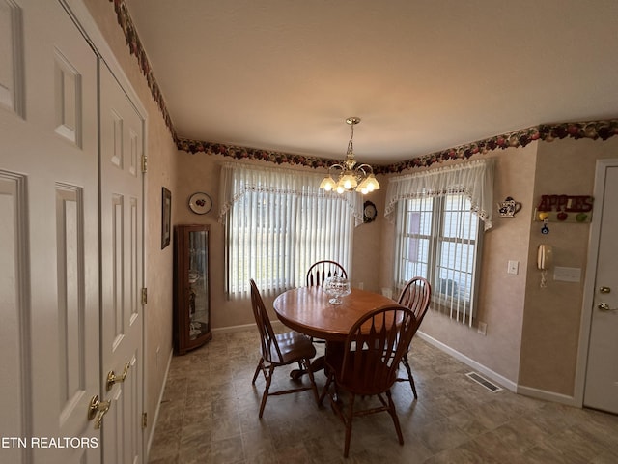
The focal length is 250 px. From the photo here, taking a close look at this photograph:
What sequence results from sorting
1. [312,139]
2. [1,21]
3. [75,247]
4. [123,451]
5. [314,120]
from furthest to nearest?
1. [312,139]
2. [314,120]
3. [123,451]
4. [75,247]
5. [1,21]

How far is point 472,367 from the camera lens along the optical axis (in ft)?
8.81

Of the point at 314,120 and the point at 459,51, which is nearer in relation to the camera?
the point at 459,51

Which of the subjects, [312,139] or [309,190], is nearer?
[312,139]

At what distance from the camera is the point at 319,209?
360 centimetres

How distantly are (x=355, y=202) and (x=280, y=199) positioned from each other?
115 cm

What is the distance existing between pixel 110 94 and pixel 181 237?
1.91m

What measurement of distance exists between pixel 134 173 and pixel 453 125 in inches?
98.4

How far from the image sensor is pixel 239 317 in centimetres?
335

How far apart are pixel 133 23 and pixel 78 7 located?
2.15 feet

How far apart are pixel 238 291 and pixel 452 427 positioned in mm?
2521

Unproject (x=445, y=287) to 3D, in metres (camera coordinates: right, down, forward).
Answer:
(1.63, 0.66, 3.03)

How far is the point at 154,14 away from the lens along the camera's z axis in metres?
1.13

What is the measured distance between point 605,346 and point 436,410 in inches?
58.1

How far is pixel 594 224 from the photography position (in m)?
2.07

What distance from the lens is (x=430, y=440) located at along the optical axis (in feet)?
5.80

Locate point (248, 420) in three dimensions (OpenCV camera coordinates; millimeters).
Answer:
(-449, 1397, 1889)

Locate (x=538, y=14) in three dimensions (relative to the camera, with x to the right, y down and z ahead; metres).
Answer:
(0.96, -0.91, 1.07)

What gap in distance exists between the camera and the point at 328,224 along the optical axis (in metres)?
3.68

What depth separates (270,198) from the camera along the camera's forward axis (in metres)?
3.32

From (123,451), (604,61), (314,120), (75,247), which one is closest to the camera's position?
(75,247)

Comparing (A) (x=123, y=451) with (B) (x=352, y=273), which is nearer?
(A) (x=123, y=451)

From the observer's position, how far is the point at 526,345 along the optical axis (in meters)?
2.29
